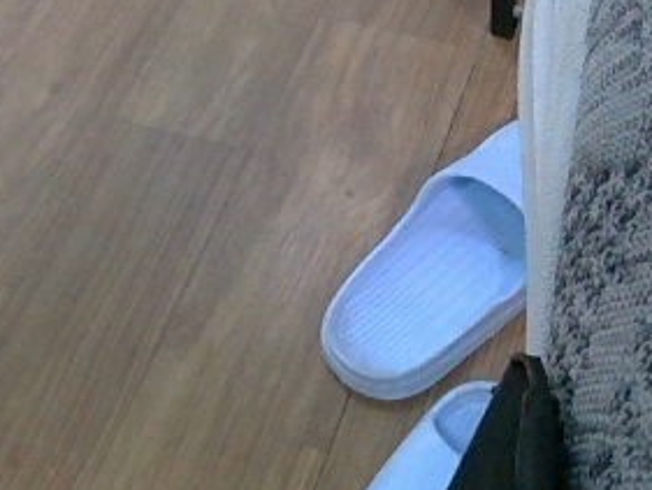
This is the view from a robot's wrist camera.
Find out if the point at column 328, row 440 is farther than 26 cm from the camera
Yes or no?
yes
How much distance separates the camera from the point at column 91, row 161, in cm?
approximately 69.4 cm
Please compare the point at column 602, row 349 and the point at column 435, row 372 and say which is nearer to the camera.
the point at column 602, row 349
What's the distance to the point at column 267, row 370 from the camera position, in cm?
approximately 60.1 cm
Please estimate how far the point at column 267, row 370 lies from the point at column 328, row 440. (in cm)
approximately 6.1 cm
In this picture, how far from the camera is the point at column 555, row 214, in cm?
approximately 9.9 cm
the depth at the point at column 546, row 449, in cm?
approximately 8.0 cm
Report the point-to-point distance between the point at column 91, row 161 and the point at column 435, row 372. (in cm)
approximately 29.8 cm
